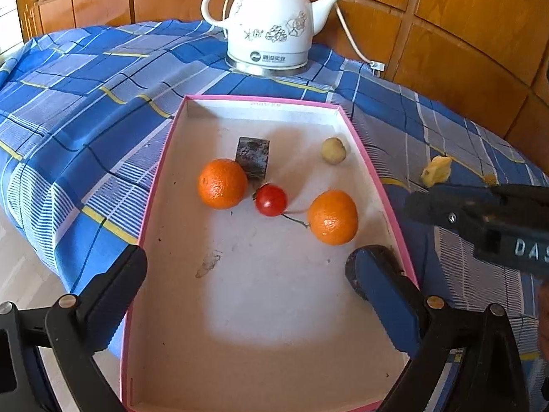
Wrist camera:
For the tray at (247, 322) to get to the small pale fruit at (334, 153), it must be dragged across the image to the right.
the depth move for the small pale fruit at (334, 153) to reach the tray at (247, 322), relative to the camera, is closer
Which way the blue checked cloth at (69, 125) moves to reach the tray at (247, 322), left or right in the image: right.
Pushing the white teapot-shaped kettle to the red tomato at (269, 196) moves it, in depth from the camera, closer
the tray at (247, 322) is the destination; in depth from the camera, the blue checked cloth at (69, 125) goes closer
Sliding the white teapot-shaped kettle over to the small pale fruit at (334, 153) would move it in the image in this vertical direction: down.
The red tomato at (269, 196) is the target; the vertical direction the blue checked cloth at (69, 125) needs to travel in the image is down.
